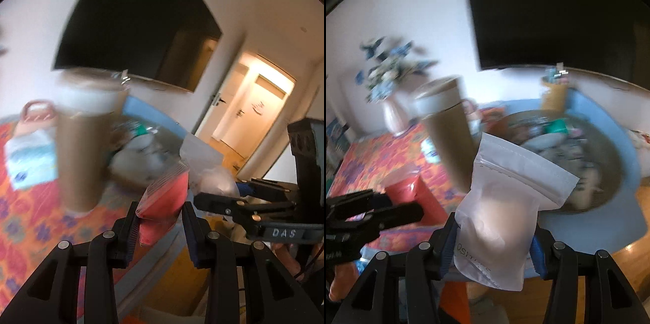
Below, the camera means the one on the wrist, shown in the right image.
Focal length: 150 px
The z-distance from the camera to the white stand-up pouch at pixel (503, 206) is 9 cm.
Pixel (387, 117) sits 48 cm from the camera.
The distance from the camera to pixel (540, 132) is 27 cm.
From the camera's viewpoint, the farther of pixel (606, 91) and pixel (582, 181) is pixel (606, 91).
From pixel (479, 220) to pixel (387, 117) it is 59 cm.
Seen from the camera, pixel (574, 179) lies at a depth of 10 cm.
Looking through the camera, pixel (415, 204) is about 12 cm away.
